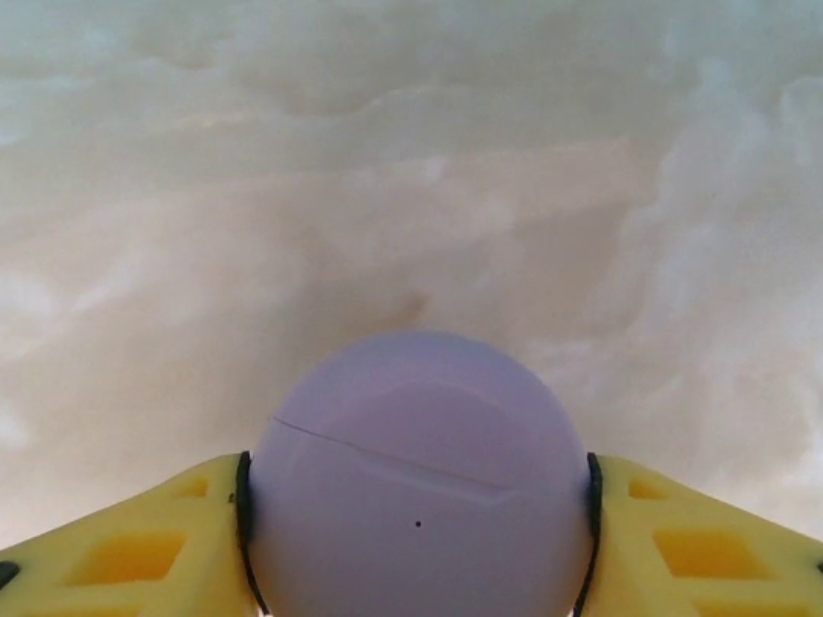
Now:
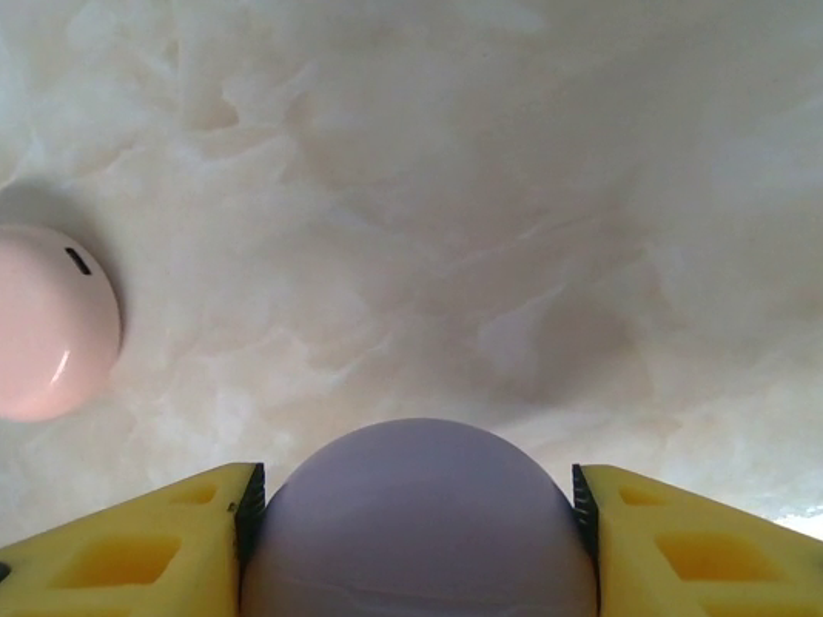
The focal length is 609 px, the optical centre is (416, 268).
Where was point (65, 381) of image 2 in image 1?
out of view
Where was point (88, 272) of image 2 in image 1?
out of view
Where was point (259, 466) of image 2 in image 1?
on the gripper
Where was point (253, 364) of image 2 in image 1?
out of view
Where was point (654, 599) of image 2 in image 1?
on the gripper
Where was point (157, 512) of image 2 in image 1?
on the gripper
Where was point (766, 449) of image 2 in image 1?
out of view
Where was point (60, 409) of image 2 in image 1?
out of view
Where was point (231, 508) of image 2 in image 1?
on the gripper
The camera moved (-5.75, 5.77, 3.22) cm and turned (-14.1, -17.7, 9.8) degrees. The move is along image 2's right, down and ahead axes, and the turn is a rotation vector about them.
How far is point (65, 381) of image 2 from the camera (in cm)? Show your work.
In image 1: out of view, so can't triangulate
Depth: about 14.3 cm
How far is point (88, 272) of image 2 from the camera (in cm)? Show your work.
In image 1: out of view, so can't triangulate
Depth: about 14.5 cm
